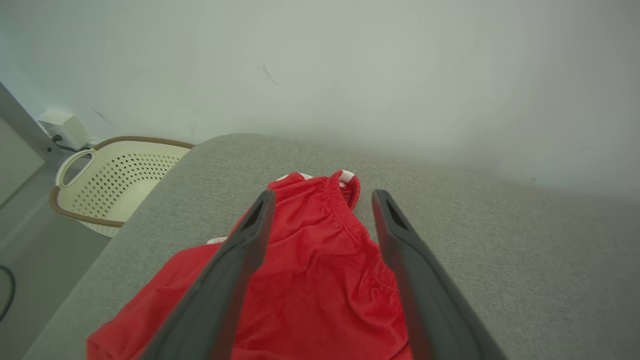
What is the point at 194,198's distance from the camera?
0.870 feet

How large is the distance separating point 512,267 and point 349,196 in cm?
16.2

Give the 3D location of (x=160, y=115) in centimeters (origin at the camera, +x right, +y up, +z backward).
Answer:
(-33.7, 12.1, -51.6)

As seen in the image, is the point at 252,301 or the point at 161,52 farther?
the point at 161,52

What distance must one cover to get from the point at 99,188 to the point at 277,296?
2.129 feet

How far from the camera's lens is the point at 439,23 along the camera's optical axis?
308mm

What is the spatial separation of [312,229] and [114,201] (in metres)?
0.656

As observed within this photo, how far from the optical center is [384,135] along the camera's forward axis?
0.440 m

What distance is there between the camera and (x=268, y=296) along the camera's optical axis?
0.558 feet

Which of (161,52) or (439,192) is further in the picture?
(161,52)

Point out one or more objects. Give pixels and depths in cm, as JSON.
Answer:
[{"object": "cream perforated basket", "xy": [145, 140], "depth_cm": 56.9}]

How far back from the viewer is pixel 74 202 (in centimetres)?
51.0

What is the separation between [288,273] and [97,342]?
0.381 ft

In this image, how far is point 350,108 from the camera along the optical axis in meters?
0.418

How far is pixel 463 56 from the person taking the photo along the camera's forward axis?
0.327 metres

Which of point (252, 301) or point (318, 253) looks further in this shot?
point (318, 253)

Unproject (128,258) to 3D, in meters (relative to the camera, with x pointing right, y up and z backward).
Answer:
(-0.175, -0.080, -0.219)

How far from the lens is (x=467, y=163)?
44.2cm
